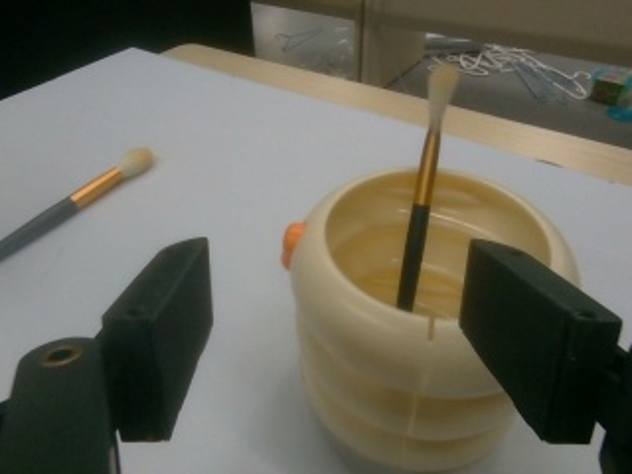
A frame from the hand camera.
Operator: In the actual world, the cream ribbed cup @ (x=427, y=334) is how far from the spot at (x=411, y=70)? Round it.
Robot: 223cm.
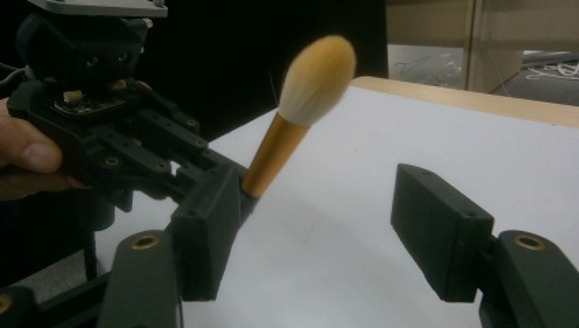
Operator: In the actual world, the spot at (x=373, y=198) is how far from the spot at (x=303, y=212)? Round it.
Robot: 8cm.
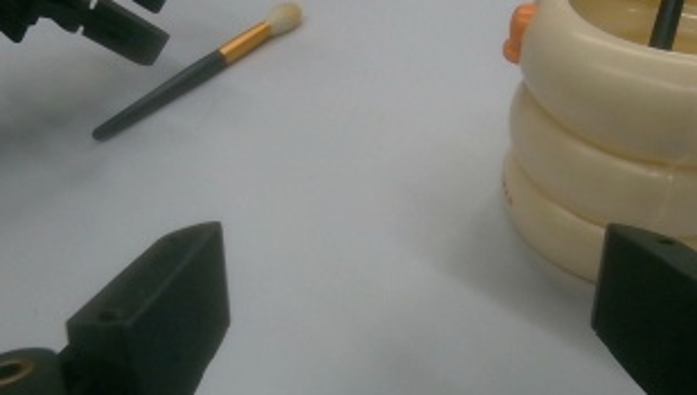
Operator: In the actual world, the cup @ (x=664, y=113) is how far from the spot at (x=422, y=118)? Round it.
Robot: 16cm.
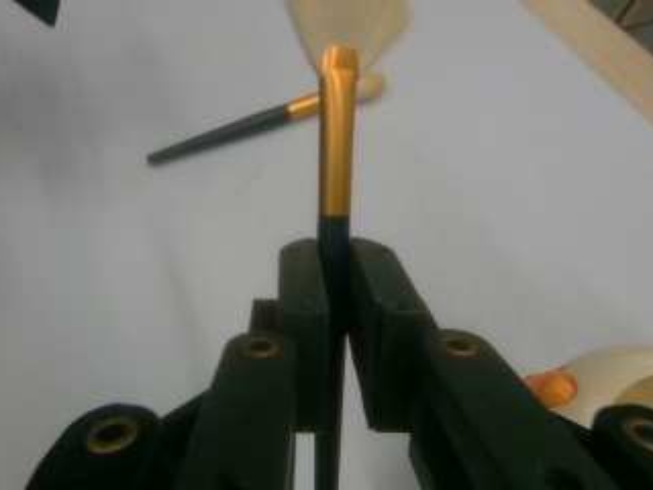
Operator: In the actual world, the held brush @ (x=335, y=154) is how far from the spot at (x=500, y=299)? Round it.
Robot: 21cm.
